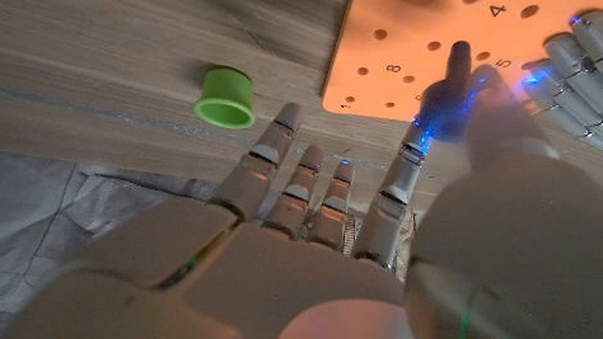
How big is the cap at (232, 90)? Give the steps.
Actual span: about 5.3 cm
Edge pixels: (220, 126), (240, 69)
Span in the image = sqrt((240 - 220)^2 + (126 - 69)^2) = 60 px
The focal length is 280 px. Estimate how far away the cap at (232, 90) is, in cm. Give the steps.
Distance = focal length * actual span / span in the image = 280 * 5.3 / 60 = 24.7 cm
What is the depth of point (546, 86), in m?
0.224
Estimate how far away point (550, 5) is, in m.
0.170
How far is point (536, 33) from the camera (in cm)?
19.0
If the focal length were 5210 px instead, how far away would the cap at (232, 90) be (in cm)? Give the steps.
Distance = focal length * actual span / span in the image = 5210 * 5.3 / 60 = 460.2 cm
